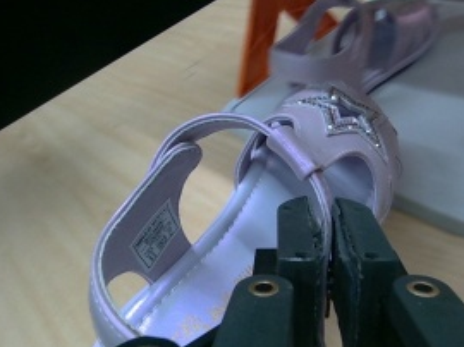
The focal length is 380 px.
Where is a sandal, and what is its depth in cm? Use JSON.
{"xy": [320, 150], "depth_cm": 13.1}
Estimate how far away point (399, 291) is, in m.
0.069
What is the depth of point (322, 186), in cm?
10.9
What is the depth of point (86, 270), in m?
0.254
